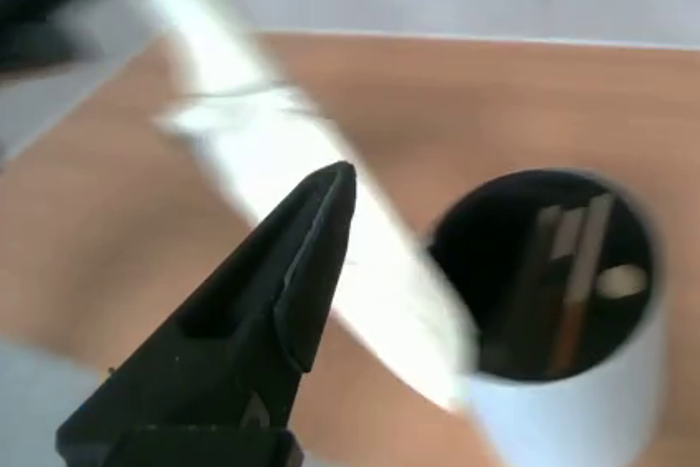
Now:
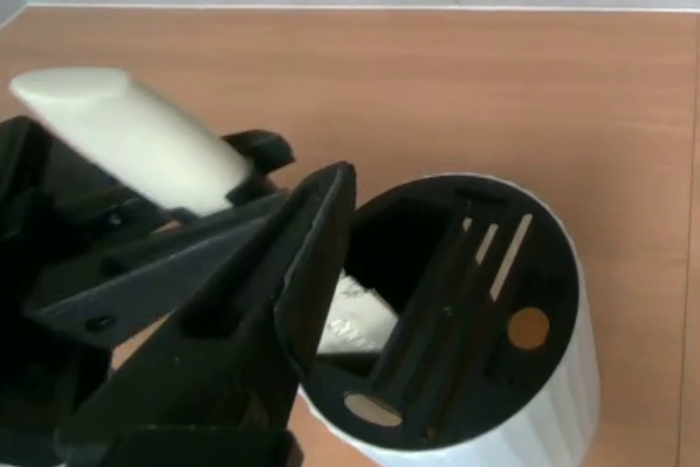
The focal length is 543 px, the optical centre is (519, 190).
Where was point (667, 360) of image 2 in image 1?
out of view
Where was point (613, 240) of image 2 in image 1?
[689, 265]
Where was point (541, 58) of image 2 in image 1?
[625, 89]
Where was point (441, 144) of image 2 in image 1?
[526, 164]
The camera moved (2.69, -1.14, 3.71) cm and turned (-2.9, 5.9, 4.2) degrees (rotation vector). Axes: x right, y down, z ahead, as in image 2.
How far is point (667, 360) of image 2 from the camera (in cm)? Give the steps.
Match in image 1: out of view, so can't triangulate
Estimated depth: about 42.4 cm
